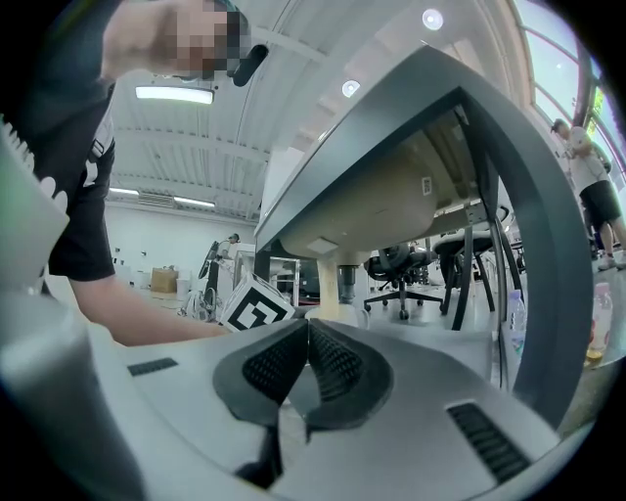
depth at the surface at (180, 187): 10.0 ft.
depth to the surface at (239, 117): 5.6 ft.
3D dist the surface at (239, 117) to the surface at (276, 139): 2.3 ft.
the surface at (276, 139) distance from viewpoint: 6.6 ft.
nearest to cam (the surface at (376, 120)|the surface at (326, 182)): The surface at (376, 120).
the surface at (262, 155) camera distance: 8.0 ft.
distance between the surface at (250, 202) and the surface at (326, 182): 14.6 ft.
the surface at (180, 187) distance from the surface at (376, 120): 16.2 ft.
